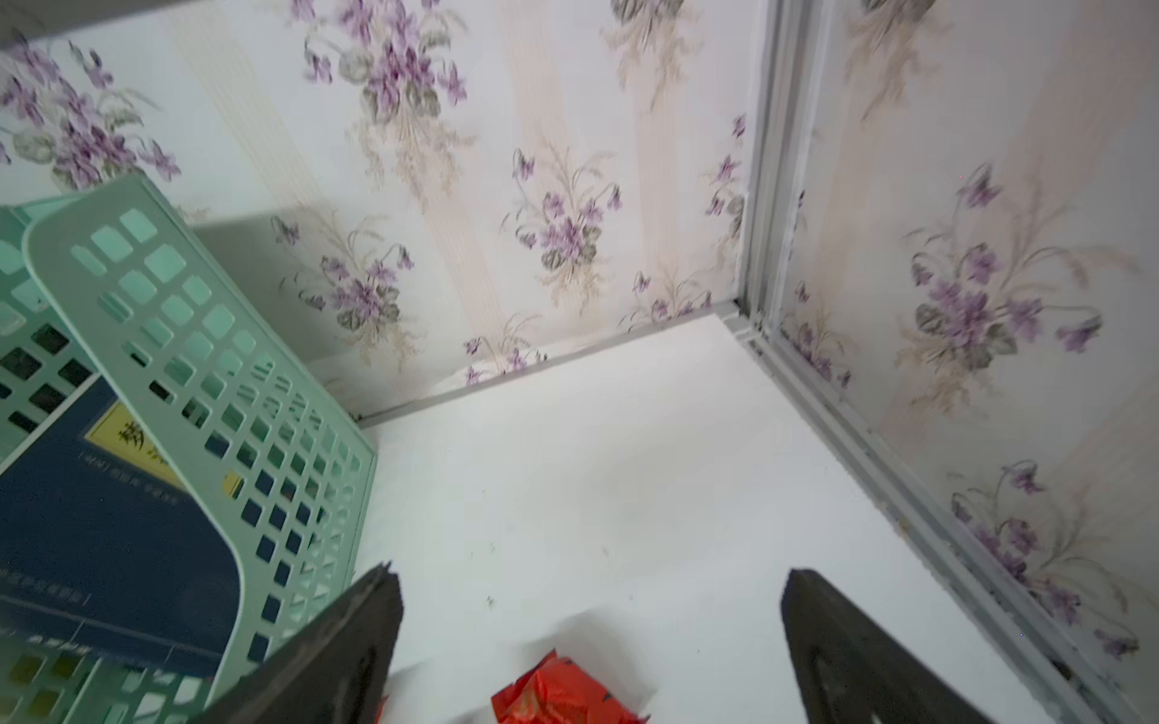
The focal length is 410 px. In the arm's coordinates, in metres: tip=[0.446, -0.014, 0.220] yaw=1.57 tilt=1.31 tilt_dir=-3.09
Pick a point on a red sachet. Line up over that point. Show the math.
Red sachet: pixel (553, 695)
Where the gripper would land: below the picture
Gap right in the picture: about -0.042 m
Gap up in the picture: about 0.014 m
Picture right, in the arm's axes = (cos(yaw), sin(yaw)) = (cos(1.57), sin(1.57)) = (0.001, 1.000)
Picture up, in the arm's axes = (-sin(yaw), cos(yaw)) = (-1.000, 0.001)
Move = gap right * picture right + gap up * picture up = -0.042 * (0.001, 1.000) + 0.014 * (-1.000, 0.001) = (-0.014, -0.042) m
Goal = tip + move = (0.446, -0.014) + (-0.014, -0.042) = (0.432, -0.056) m
Length of the move = sqrt((-0.014)^2 + (-0.042)^2) = 0.044 m
Already lined up (within 0.02 m)? 0.044 >= 0.02, so no
